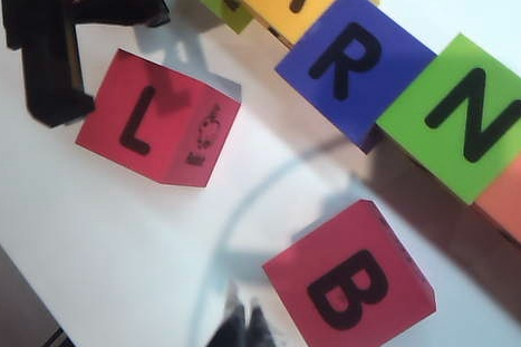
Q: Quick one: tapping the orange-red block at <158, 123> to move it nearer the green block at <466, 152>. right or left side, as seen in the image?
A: Left
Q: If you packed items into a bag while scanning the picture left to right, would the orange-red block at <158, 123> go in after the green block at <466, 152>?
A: No
